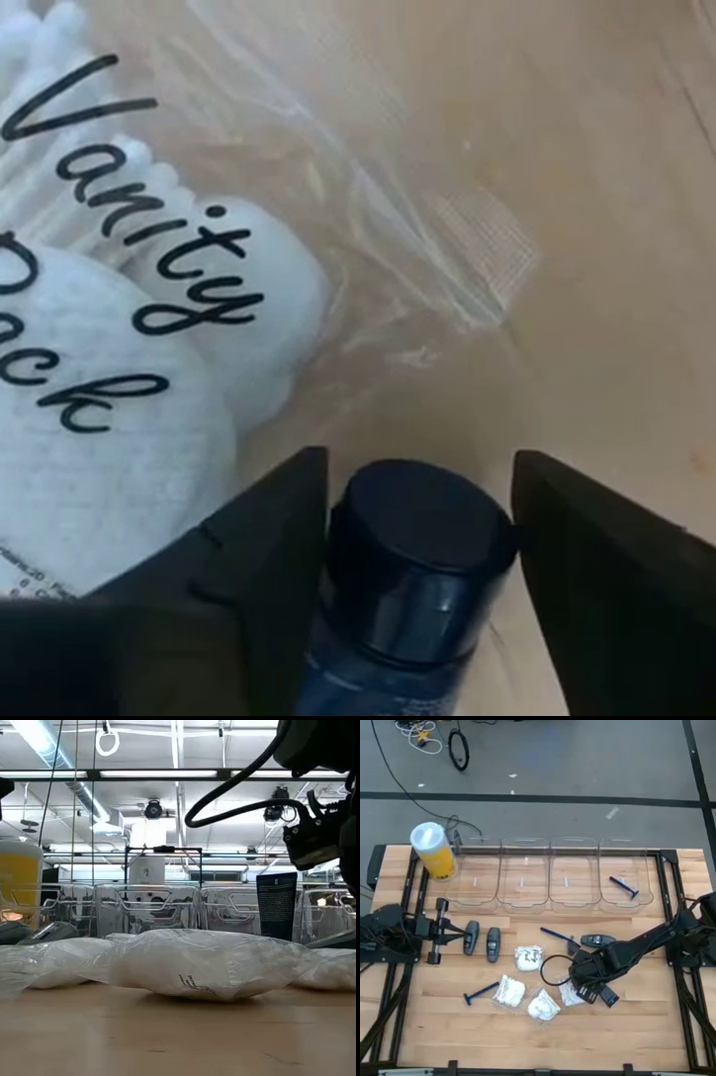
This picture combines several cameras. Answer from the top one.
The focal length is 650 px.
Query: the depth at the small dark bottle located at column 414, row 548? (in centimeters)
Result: 9.3 cm.
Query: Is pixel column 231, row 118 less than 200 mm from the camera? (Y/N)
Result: Y.
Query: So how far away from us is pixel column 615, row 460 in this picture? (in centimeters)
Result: 11.4 cm.
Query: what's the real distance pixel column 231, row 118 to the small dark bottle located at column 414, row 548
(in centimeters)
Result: 7.2 cm.
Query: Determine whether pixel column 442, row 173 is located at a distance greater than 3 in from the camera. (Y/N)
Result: Y.
